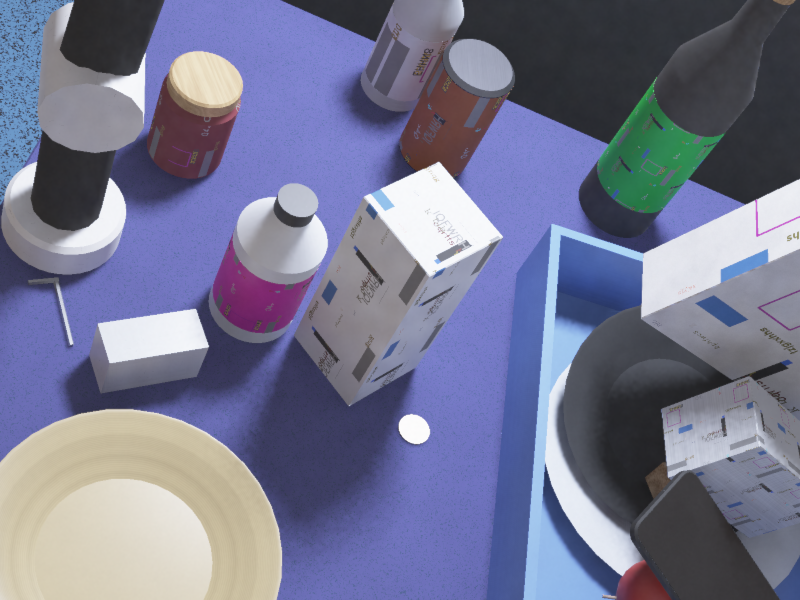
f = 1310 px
whats closer to the camera the can @ [457, 106] or the box @ [739, 453]
Answer:
box
Estimate depth: the hex key. In mm, please. Digits only.
Answer:
989
Could you tell me how long the block @ [148, 350] is in the real world? In mm, please. Digits only.
Answer:
85
